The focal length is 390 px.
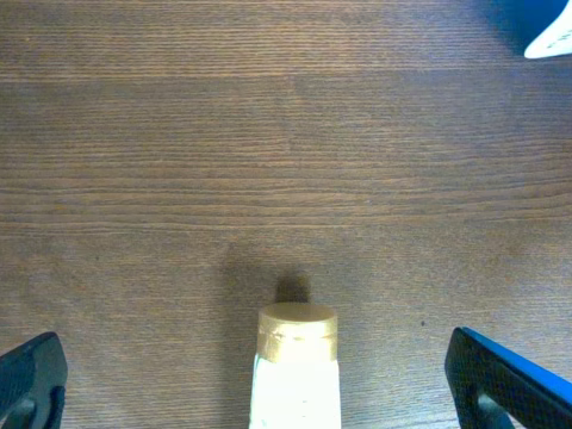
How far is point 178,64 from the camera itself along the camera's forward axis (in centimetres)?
25.8

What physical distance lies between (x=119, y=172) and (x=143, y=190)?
2.0cm

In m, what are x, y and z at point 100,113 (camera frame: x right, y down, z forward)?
(-0.126, -0.068, 0.253)

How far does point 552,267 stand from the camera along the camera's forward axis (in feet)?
0.908

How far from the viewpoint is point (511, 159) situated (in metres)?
0.276

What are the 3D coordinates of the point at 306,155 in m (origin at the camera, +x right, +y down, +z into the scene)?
(0.014, -0.040, 0.264)

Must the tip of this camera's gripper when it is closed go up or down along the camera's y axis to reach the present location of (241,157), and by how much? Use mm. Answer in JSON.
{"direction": "up", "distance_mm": 72}

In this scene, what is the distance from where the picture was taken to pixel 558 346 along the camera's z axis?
276 mm

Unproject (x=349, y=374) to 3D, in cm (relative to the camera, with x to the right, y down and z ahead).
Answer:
(4.2, 10.8, 26.3)

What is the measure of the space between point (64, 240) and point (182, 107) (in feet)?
0.392

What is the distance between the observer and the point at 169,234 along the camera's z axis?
255mm

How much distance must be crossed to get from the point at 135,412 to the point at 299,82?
249 millimetres

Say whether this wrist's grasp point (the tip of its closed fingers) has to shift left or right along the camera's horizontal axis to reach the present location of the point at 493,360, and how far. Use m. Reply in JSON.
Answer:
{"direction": "right", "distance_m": 0.050}

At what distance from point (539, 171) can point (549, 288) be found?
0.081m

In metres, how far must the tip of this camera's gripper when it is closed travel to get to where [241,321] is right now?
0.169

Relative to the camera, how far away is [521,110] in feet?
0.912

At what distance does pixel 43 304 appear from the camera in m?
0.247

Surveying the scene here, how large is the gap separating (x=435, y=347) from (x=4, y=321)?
291mm

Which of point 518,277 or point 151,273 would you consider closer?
point 151,273

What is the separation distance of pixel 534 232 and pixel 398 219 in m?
0.095

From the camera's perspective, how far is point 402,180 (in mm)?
270

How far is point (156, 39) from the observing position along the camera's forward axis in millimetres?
258

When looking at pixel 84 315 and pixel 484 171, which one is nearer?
pixel 84 315

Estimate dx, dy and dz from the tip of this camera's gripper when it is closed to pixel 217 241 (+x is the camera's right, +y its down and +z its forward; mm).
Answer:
(-39, -16, 163)
